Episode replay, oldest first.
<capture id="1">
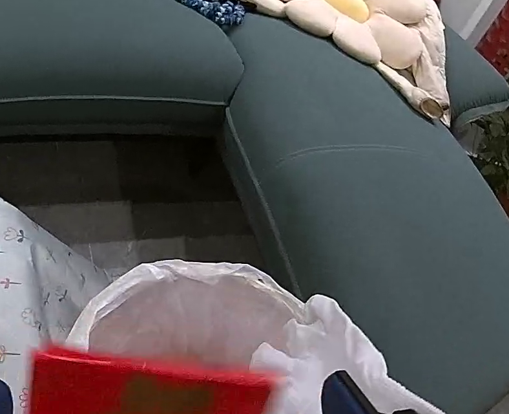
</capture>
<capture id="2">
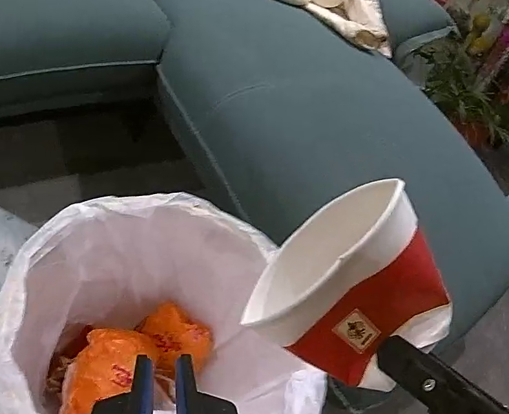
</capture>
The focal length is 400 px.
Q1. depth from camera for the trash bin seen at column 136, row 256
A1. About 14.5 inches

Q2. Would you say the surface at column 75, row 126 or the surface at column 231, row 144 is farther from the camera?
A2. The surface at column 75, row 126

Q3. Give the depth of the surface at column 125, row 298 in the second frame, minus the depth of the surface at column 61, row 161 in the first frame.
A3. -21.1 inches

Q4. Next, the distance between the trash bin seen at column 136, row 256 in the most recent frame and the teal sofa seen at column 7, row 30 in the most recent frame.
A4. About 21.0 inches

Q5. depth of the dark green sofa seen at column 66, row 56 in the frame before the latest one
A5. About 24.5 inches

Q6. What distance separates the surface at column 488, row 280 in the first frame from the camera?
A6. About 27.4 inches

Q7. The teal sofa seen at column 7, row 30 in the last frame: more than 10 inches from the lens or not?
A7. Yep

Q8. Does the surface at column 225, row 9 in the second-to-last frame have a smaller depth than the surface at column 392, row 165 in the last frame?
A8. Nope

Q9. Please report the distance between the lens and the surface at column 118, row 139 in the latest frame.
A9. About 40.6 inches

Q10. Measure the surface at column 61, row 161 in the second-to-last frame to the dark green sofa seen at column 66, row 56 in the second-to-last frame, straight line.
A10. About 15.5 inches

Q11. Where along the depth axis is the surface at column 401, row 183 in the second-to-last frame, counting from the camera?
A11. About 28.4 inches

